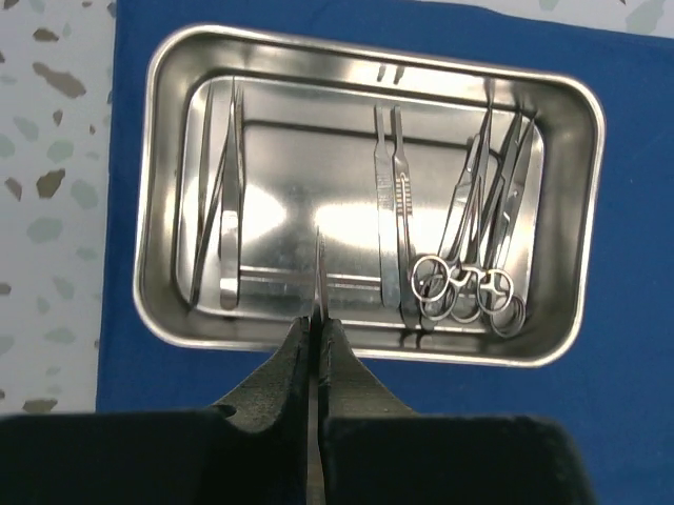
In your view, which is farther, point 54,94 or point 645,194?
point 645,194

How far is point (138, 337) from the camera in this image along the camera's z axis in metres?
0.246

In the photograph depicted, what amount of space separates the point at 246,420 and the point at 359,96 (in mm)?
230

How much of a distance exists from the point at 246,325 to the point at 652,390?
0.280m

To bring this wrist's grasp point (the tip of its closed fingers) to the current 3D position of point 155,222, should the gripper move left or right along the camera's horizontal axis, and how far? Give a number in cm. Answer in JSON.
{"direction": "left", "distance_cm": 9.4}

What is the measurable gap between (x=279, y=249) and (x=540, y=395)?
19.8cm

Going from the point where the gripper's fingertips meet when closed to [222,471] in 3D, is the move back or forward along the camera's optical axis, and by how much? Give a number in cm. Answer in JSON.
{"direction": "back", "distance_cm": 11.1}

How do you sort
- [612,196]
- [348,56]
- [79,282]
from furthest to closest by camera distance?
[612,196] → [79,282] → [348,56]

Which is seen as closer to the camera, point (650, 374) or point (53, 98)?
point (53, 98)

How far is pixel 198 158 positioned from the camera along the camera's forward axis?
0.247 meters

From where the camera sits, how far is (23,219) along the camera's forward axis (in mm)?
238

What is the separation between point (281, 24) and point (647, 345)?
1.050 ft

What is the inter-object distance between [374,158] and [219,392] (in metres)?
0.175

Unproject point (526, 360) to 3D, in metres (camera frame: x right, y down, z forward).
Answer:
(0.100, 0.057, 0.224)

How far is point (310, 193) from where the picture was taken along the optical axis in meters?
0.255

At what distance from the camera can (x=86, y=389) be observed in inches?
9.70

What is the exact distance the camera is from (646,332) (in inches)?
11.01

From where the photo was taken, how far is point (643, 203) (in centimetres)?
27.6

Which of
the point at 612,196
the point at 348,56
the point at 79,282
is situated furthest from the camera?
the point at 612,196

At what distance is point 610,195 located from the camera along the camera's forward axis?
0.896 ft

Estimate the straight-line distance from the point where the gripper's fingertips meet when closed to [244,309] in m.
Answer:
0.119

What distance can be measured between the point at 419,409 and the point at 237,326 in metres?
0.129

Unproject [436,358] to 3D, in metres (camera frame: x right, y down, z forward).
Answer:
(0.050, 0.055, 0.219)

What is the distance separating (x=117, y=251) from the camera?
0.789ft

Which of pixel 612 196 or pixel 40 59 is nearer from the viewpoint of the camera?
pixel 40 59

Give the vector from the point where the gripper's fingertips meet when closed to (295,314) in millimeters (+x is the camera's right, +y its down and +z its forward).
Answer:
(-22, 12, 109)

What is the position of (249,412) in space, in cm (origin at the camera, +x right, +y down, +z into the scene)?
(-1.6, 2.7, 7.0)
